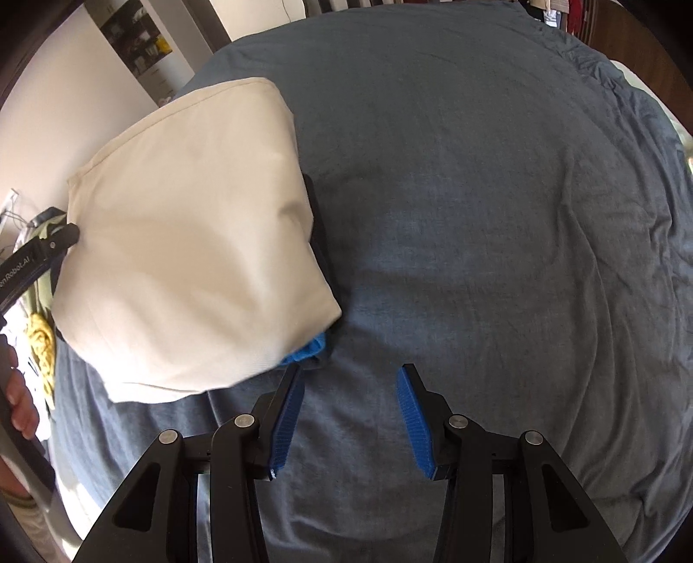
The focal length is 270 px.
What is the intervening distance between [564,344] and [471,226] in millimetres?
142

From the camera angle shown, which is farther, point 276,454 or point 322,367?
point 322,367

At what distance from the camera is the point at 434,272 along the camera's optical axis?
224 mm

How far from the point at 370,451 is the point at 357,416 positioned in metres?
0.030

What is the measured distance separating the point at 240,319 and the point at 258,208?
0.051 m

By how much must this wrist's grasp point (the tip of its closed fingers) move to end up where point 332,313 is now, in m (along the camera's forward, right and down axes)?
(0.005, -0.010, -0.029)

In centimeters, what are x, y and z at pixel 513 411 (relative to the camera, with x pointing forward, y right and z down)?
(17.3, 13.2, 9.2)

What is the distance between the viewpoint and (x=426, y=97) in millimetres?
305

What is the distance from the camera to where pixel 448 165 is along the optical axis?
25.6 cm

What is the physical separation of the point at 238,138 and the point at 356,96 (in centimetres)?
30.9

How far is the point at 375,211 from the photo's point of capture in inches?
9.96

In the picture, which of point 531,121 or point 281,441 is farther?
point 531,121

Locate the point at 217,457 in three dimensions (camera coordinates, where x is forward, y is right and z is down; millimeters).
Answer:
(54, -35, 42)

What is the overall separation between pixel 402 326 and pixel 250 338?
13.3cm

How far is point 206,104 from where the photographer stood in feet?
0.436

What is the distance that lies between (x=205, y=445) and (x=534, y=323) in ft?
0.792

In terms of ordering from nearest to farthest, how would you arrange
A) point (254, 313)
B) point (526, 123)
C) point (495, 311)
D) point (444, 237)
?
1. point (254, 313)
2. point (495, 311)
3. point (444, 237)
4. point (526, 123)

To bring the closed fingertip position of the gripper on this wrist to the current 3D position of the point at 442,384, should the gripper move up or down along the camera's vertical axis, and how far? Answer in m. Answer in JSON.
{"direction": "down", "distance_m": 0.031}

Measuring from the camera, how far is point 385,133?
28.8 cm

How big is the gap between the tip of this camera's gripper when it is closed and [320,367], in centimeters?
9.2

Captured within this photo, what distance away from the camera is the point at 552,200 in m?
0.224

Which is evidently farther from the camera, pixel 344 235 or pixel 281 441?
pixel 344 235

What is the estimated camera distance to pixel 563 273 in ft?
0.652

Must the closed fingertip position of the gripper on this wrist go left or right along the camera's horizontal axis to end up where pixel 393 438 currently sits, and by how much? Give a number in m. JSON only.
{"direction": "right", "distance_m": 0.032}

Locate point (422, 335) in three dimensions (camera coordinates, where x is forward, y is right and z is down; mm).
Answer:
(209, 58, 30)

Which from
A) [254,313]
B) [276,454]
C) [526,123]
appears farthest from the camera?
[526,123]

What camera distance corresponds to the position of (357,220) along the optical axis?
25.4 cm
